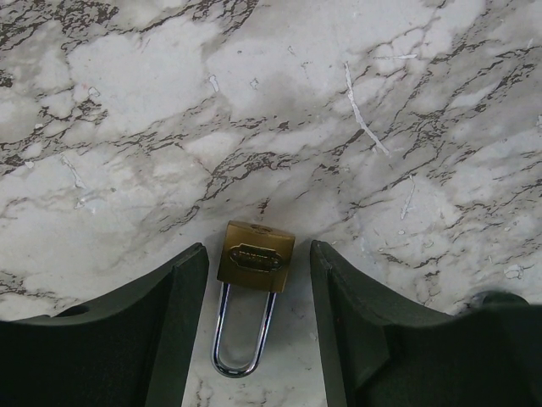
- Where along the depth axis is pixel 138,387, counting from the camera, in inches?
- I'd say 2.8 in.
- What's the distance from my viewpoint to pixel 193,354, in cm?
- 16.1 cm, roughly.
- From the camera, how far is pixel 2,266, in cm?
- Around 15.3 cm.
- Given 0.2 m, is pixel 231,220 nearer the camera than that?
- yes
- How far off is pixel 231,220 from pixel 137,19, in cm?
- Looks like 9.3 cm.
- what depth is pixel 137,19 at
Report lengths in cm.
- The camera is 13.7 cm from pixel 137,19.
